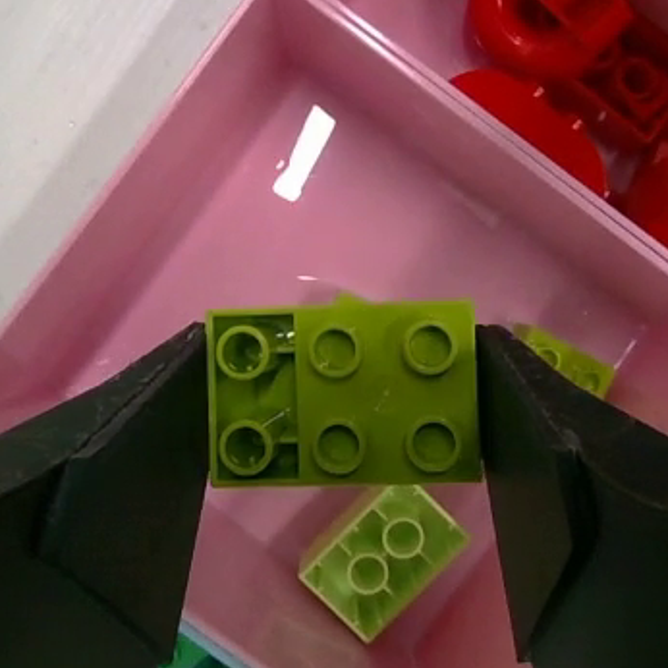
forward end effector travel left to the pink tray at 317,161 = 11 cm.
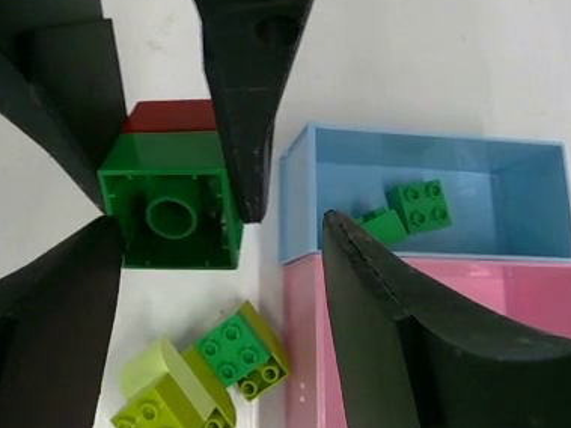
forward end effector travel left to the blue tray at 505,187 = 17 cm.
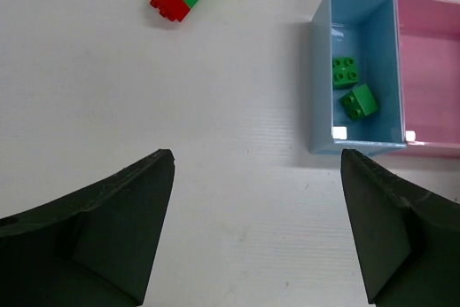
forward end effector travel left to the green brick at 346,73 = 21 cm.
